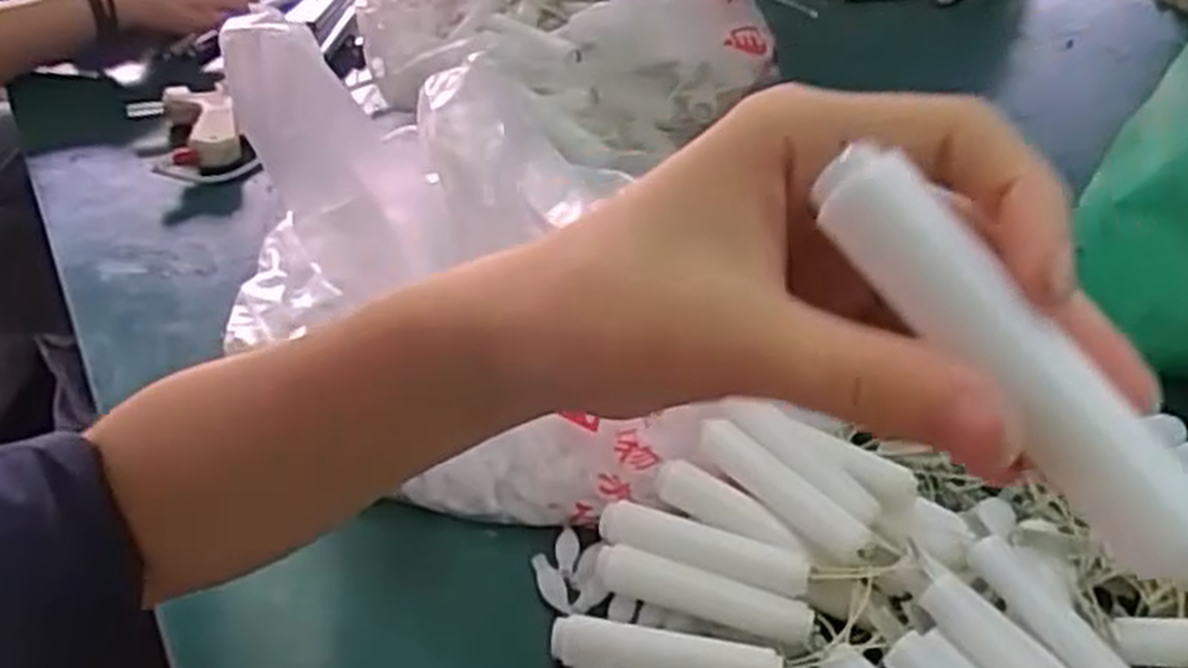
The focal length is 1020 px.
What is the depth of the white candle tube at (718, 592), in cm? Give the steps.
Edge pixels: (596, 561), (814, 630)
True size ~ 9.5 cm
Size in the image = sqrt((814 - 596)**2 + (630 - 561)**2) = 229 px
Depth = focal length * true size / size in the image = 1020 * 9.5 / 229 = 42.3 cm
